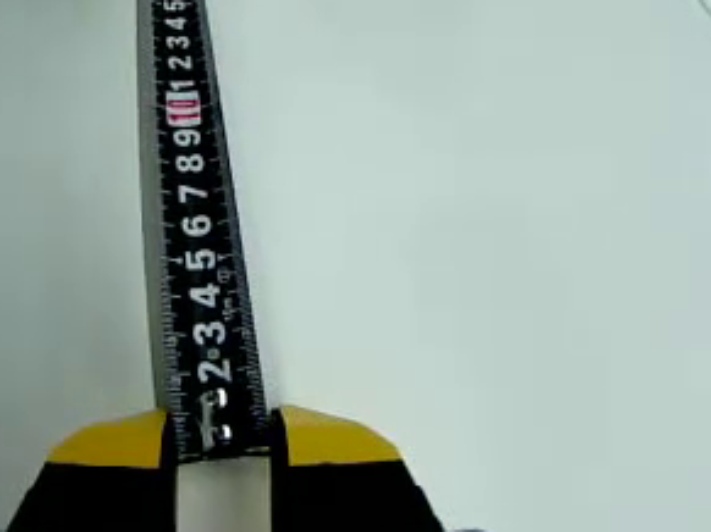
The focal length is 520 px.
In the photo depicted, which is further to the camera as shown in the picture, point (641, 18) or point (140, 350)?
point (641, 18)

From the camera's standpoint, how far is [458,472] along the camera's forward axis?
0.460ft

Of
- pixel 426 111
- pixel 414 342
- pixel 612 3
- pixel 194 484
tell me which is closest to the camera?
pixel 194 484

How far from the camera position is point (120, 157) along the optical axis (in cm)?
14.6

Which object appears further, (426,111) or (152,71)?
(426,111)

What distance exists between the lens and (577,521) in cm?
14.3

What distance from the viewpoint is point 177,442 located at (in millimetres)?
113

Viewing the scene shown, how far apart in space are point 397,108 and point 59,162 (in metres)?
0.116

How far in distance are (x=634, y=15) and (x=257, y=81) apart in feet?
0.745

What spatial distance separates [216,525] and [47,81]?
0.154 metres

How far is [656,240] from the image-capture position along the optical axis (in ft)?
0.613

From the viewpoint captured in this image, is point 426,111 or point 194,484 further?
point 426,111

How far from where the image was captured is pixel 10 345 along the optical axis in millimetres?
119

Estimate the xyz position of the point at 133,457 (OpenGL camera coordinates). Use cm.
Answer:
(-3.7, -3.6, -8.3)

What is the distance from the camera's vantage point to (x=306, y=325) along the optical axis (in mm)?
143

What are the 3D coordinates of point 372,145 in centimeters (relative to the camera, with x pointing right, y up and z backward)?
(0.6, 4.0, -16.9)

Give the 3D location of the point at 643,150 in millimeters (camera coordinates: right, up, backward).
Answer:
(132, 43, -203)

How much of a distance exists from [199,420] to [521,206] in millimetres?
125

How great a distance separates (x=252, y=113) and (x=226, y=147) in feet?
0.068

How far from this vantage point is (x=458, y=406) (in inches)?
5.77

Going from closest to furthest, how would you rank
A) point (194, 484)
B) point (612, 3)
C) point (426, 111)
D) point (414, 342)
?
point (194, 484)
point (414, 342)
point (426, 111)
point (612, 3)

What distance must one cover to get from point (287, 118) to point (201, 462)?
0.110m

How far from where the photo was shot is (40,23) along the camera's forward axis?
6.09 inches
